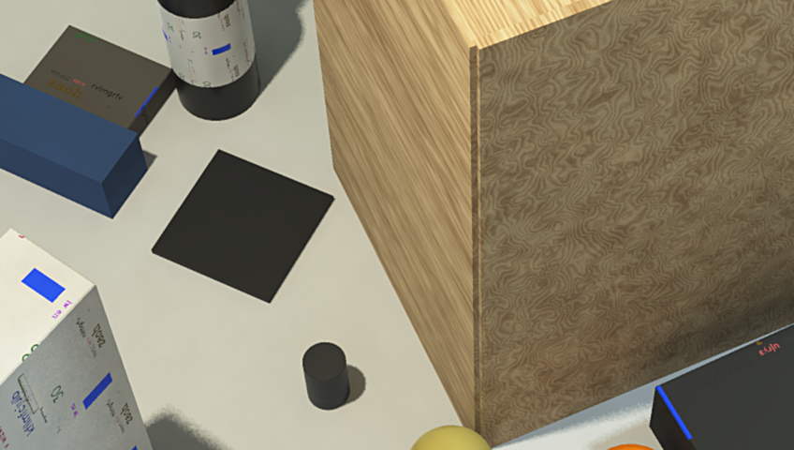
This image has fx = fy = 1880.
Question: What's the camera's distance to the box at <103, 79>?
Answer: It's 133.0 centimetres away.

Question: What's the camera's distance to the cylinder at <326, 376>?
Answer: It's 117.4 centimetres away.

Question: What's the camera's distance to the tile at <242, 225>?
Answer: It's 128.0 centimetres away.

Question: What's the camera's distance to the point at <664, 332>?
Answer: It's 115.6 centimetres away.

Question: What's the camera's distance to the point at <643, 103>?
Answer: It's 93.3 centimetres away.

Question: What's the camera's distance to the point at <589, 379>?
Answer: It's 116.6 centimetres away.

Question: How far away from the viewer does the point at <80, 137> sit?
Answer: It's roughly 127.6 centimetres from the lens.

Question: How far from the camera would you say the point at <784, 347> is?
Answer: Somewhere near 115.6 centimetres.

